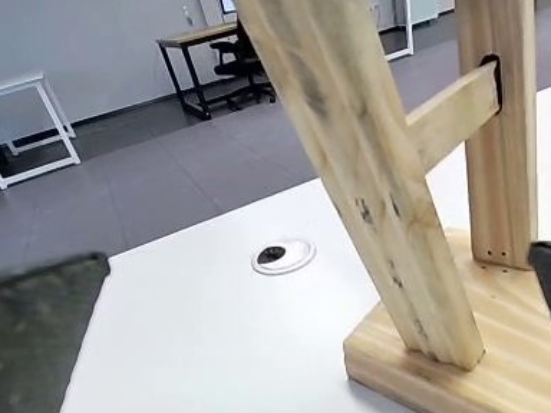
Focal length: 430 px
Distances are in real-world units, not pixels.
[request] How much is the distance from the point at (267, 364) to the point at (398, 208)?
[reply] approx. 15.3 cm
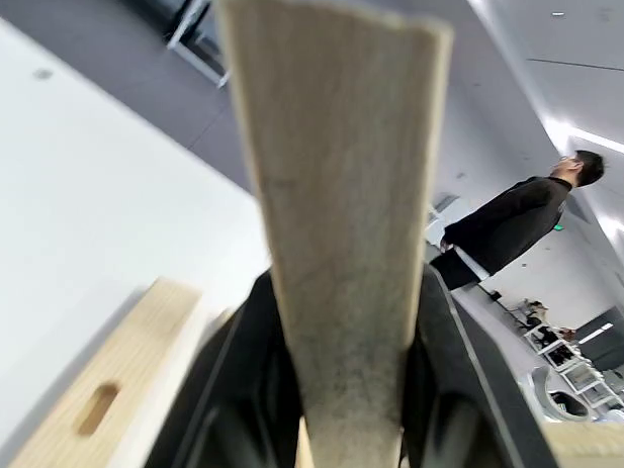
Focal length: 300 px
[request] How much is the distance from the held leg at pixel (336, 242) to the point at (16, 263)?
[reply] approx. 26.5 cm
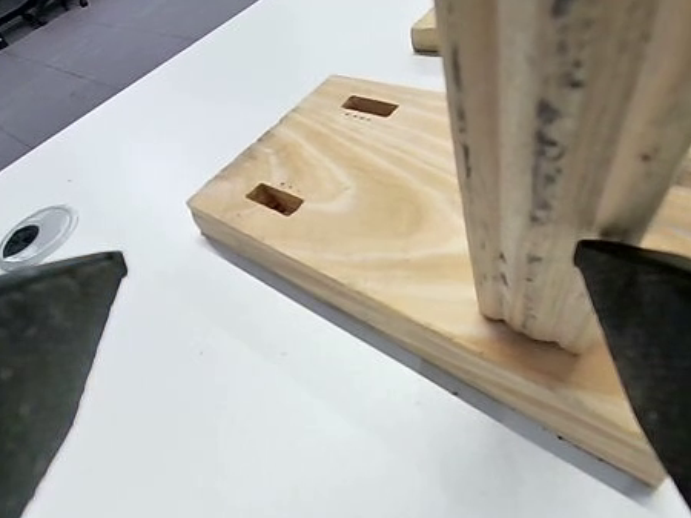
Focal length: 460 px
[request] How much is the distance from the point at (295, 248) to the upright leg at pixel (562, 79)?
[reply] approx. 14.9 cm
